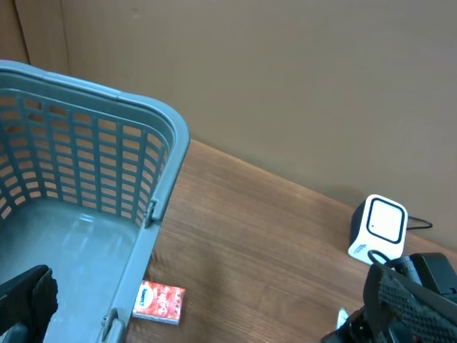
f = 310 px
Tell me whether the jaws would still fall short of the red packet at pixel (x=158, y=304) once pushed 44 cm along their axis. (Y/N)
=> N
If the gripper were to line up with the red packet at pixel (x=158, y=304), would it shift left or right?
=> left
